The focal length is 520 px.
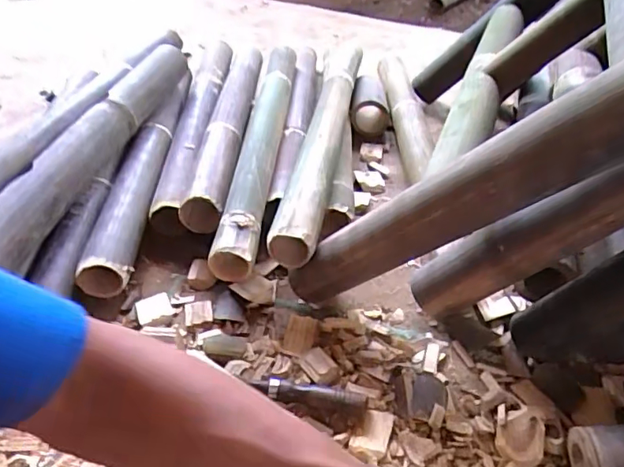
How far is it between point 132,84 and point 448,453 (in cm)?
72.0

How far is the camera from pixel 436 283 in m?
0.627

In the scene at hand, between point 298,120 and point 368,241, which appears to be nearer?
point 368,241

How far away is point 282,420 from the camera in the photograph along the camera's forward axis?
33.3 cm

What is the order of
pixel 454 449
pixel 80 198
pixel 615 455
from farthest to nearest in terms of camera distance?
pixel 80 198, pixel 454 449, pixel 615 455

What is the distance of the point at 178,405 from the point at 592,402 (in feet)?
1.585

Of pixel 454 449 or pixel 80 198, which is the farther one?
pixel 80 198

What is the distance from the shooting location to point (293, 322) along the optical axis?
0.649 meters

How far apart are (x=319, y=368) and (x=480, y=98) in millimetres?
390

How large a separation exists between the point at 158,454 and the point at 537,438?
0.400 metres

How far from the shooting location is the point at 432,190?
1.682ft

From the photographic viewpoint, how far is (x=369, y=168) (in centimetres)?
91.2

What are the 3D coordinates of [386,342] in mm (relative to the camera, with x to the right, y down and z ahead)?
(91, 135, 635)

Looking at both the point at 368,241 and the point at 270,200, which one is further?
the point at 270,200

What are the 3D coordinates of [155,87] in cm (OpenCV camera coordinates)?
(-26.3, -24.6, 86.9)

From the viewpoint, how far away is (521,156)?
17.12 inches

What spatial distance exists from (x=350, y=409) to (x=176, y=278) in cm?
31.4

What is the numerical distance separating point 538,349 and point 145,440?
43.2cm

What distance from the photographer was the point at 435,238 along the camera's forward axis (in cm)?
53.1

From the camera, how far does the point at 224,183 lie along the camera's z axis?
0.758 meters

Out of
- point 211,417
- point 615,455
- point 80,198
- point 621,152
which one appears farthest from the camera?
point 80,198

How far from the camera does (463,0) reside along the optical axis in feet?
6.595

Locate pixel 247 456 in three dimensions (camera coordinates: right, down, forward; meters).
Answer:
(-0.038, 0.132, 0.307)
